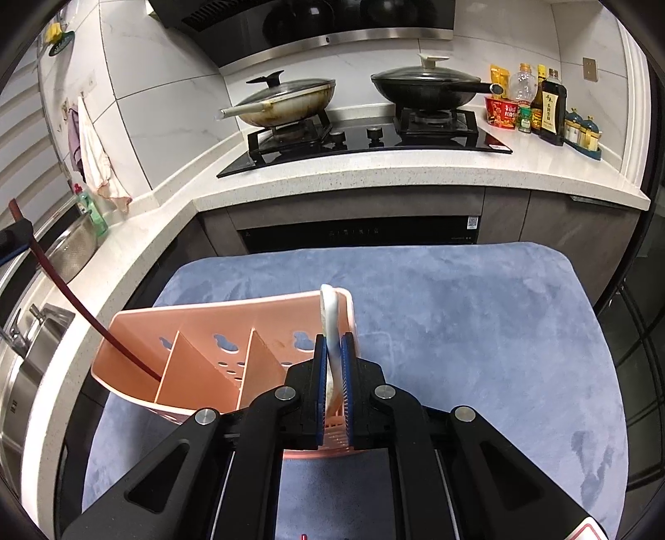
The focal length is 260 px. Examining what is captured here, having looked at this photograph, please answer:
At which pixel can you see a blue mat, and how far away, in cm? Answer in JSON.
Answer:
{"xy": [478, 324], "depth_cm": 24.8}

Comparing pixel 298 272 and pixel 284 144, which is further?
pixel 284 144

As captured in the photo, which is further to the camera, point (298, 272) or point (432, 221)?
point (432, 221)

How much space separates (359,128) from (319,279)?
23.11 inches

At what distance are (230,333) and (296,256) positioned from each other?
0.238m

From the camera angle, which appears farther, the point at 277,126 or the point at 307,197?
the point at 277,126

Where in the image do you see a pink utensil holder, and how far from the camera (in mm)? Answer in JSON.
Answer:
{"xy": [199, 357], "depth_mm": 172}

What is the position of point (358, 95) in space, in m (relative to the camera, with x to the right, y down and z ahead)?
(0.093, -0.703, 0.802)

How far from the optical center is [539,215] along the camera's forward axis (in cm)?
44.7

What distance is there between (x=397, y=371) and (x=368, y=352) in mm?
36

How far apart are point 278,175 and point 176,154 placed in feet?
1.368

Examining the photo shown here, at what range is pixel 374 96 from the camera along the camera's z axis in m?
0.797

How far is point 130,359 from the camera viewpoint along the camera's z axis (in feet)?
0.509

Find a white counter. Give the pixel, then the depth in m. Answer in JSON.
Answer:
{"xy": [374, 174], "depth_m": 0.459}

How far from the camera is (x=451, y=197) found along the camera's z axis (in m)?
0.475

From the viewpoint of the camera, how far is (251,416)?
0.203 feet

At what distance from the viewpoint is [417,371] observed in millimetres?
229

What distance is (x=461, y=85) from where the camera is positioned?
38.0 centimetres

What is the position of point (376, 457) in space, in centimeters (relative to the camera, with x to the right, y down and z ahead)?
(3.6, 15.2, 18.0)

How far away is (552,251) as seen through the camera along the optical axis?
29.2 centimetres

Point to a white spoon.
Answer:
(329,315)

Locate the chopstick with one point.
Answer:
[75, 299]
